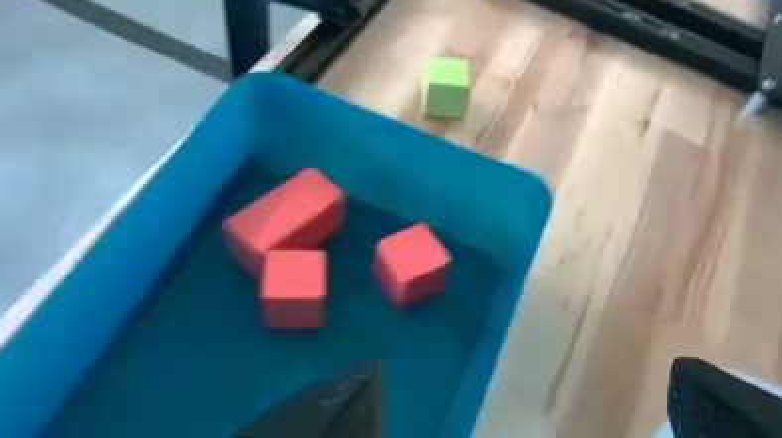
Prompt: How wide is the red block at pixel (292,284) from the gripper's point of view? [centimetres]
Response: Approx. 3.2 centimetres.

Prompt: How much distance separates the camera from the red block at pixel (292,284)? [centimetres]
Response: Approx. 32.4 centimetres.

